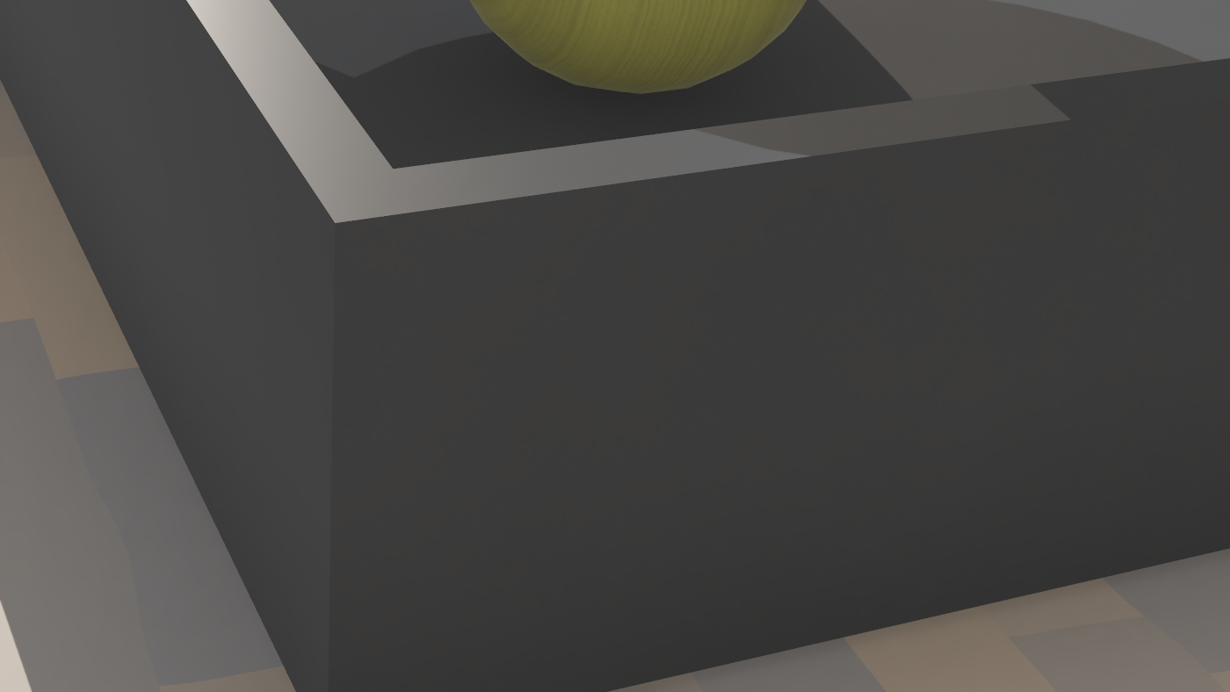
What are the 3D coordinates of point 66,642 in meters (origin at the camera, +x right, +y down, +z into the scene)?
(-0.072, 0.039, 0.307)

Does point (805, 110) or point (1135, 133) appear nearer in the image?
point (1135, 133)

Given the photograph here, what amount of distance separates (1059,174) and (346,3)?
0.219m

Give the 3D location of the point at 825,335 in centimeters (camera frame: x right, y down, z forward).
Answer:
(2.6, -0.1, 28.6)

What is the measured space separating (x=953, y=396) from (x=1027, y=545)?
32mm

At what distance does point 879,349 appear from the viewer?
11.47 inches

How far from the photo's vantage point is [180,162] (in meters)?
0.312

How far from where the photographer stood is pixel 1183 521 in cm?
33.3

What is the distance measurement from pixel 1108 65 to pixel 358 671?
252 mm

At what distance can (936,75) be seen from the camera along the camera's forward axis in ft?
1.524

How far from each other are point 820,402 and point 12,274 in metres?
0.156

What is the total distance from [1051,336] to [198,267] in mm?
112

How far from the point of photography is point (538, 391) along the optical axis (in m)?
0.272

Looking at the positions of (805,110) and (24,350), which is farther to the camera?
(805,110)

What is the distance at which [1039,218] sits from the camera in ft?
0.954

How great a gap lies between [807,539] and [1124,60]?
209 millimetres

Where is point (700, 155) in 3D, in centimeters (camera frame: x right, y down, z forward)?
(1.0, -2.2, 26.9)

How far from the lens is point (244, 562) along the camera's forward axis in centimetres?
31.4

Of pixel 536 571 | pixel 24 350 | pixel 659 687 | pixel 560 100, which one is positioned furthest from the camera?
pixel 560 100

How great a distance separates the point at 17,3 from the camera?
40.9 centimetres

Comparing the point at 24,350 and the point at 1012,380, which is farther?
the point at 24,350

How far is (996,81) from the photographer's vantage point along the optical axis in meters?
0.465

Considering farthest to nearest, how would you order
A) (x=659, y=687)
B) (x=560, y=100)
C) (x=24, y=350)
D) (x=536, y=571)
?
1. (x=560, y=100)
2. (x=24, y=350)
3. (x=659, y=687)
4. (x=536, y=571)
